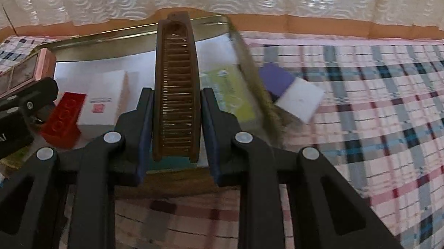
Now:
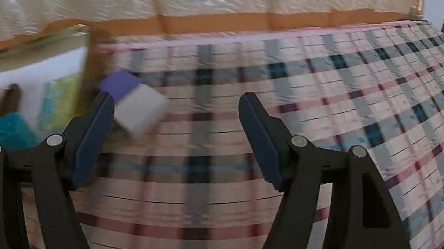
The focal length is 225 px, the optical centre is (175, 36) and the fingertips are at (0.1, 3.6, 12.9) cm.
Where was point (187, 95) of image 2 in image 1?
[327, 89]
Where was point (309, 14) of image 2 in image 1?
[397, 26]
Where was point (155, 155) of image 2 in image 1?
[318, 143]
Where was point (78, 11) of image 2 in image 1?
[201, 1]
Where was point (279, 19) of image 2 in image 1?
[376, 28]
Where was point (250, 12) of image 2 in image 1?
[360, 20]
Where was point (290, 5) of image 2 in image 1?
[387, 17]
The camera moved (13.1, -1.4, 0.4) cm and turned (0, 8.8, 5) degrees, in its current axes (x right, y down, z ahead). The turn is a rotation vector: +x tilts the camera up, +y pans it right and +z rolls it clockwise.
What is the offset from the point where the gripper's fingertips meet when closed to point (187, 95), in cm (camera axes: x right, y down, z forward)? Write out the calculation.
Same point in image 1: (327, 89)
Lens distortion: too large to triangulate
Depth by eye: about 22.7 cm
Right of the camera: about 1.3 cm
Down from the camera: about 6.1 cm
From the fingertips = (right, down, depth) - fingertips = (1.3, 6.1, 22.7) - (0.1, 3.6, 12.9) = (1.2, 2.5, 9.8) cm
If I closed now, would that point be between the fingertips? no
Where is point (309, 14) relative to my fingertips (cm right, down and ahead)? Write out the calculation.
Same point in image 1: (397, 26)
Lens distortion: too large to triangulate
Depth by eye: about 27.7 cm
Right of the camera: about 19.0 cm
Down from the camera: about -3.2 cm
From the fingertips = (right, down, depth) - fingertips = (19.0, -3.2, 27.7) - (0.1, 3.6, 12.9) = (18.9, -6.8, 14.8) cm
If I closed now, would that point be between the fingertips? no
